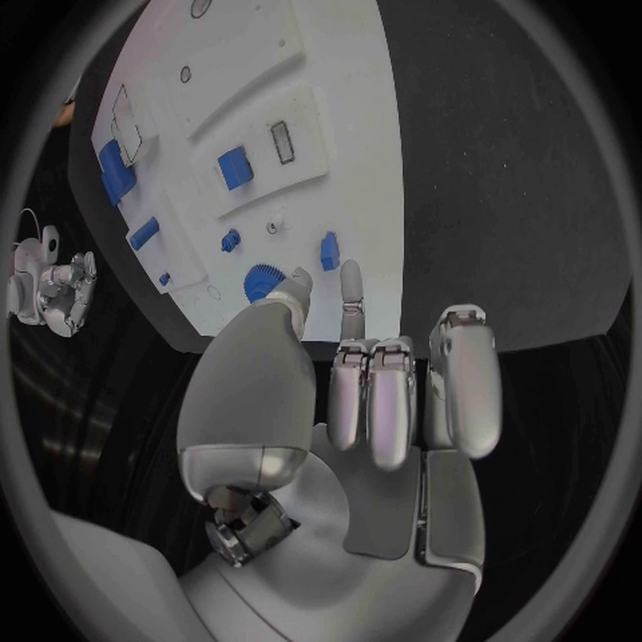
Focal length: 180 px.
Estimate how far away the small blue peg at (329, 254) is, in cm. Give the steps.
Physical size ≈ 2.7 cm
Endpoints: (329, 232), (329, 270)
Apparent size = 270 - 232 = 38 px
Distance from the camera = focal length × physical size / apparent size = 180 × 2.7 / 38 = 12.8 cm
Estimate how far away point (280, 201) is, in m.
0.132
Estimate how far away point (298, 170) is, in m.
0.107
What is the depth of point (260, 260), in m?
0.174
